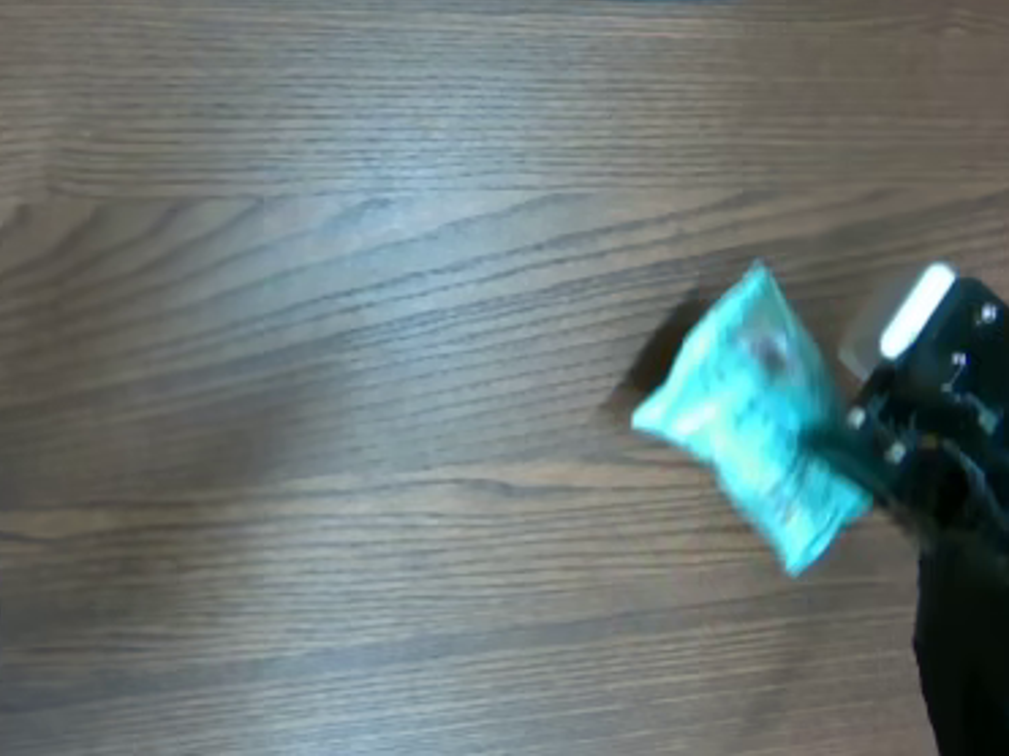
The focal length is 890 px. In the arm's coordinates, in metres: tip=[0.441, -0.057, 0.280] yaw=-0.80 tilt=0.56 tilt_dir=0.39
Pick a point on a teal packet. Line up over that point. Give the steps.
Teal packet: at (743, 401)
Where the gripper would land: (285, 386)
Gap right in the image ≈ 0.197 m
Gap up in the image ≈ -0.006 m
Image right, in the arm's axes = (cos(yaw), sin(yaw)) = (cos(-0.80), sin(-0.80)) = (0.697, -0.717)
Image up, in the arm's axes = (-sin(yaw), cos(yaw)) = (0.717, 0.697)
Move = gap right · image right + gap up · image up = 0.197 · (0.697, -0.717) + (-0.006) · (0.717, 0.697) = (0.133, -0.145) m
Goal = tip + move = (0.441, -0.057) + (0.133, -0.145) = (0.574, -0.202) m
Length of the move = √(0.133² + (-0.145)²) = 0.197 m
Lined up already (within 0.02 m)? 0.197 ≥ 0.02, so no
